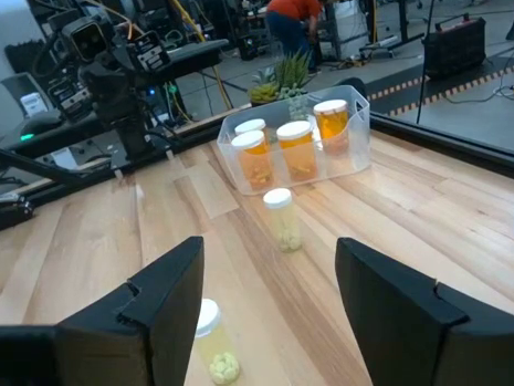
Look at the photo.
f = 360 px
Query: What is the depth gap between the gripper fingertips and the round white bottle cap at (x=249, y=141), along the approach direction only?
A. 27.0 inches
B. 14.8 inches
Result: B
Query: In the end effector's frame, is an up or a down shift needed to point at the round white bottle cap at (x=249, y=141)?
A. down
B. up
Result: A
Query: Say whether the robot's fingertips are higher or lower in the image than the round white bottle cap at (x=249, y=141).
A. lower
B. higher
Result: A
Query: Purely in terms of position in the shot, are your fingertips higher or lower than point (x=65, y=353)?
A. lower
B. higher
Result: B
